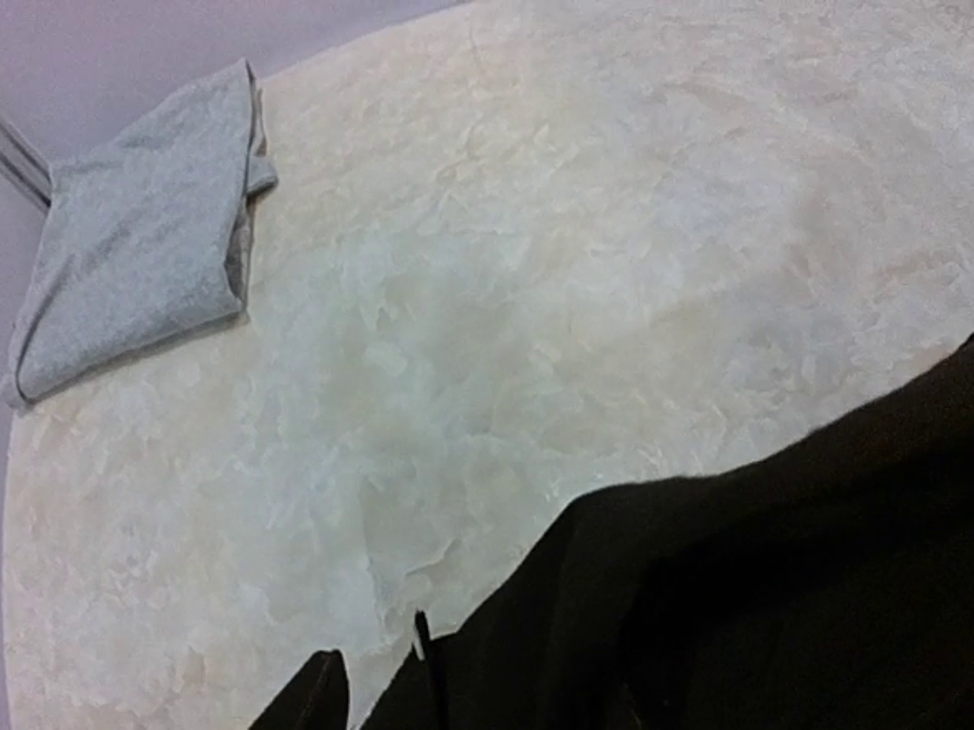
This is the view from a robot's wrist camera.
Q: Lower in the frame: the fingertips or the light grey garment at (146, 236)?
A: the fingertips
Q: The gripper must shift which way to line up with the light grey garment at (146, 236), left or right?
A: left
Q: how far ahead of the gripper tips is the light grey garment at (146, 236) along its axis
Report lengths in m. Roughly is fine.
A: 0.29 meters
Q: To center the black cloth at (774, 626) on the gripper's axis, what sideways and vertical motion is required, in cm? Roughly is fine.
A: 10 centimeters to the right, 5 centimeters down
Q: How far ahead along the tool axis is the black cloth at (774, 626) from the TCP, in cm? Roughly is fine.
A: 4 centimeters
